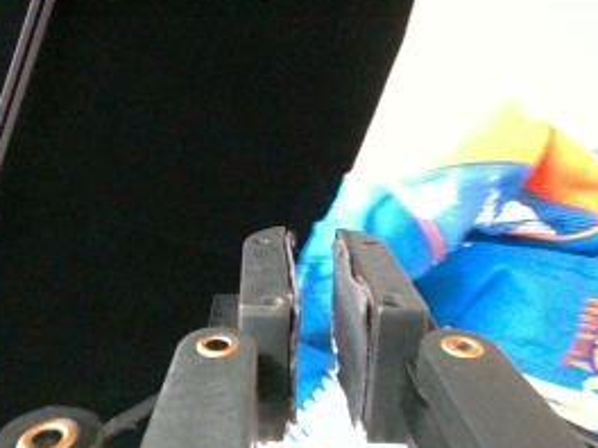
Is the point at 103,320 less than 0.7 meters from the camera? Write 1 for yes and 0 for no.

0

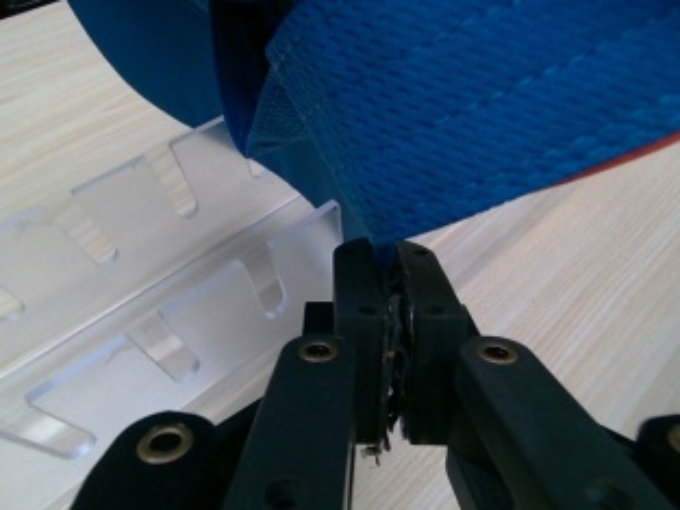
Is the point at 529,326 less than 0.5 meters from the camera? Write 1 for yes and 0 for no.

1

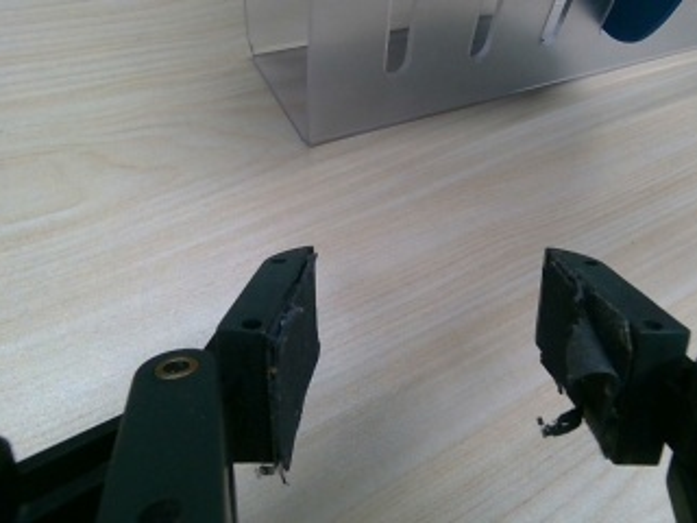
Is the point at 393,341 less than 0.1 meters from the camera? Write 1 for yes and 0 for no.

0

